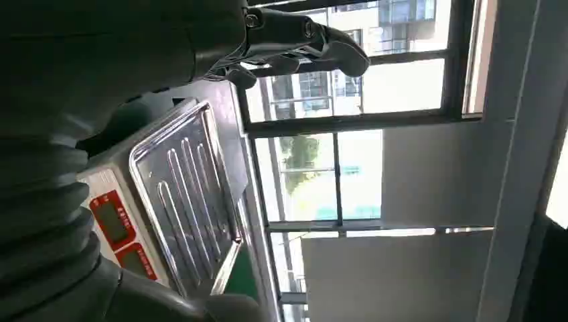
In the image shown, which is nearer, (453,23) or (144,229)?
(144,229)

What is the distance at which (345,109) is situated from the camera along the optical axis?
10.329 feet

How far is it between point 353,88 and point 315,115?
0.508 metres

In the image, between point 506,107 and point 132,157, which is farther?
point 506,107

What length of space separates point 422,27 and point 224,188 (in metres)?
2.916

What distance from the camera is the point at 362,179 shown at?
342.1 centimetres

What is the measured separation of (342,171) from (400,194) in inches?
27.50

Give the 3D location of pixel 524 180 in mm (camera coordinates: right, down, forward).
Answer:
(2327, 181, 2805)

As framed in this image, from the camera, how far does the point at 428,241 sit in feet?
11.020

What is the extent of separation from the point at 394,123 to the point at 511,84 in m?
1.082

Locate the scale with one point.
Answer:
(181, 201)

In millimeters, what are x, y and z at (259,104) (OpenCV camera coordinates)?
(-341, -672, 3323)

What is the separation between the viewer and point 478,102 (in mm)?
2869

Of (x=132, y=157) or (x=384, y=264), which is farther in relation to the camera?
(x=384, y=264)

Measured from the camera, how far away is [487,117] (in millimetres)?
2781

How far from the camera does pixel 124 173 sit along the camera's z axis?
36.0 centimetres

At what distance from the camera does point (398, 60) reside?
290.5 centimetres

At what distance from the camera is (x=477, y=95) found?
284.5 centimetres
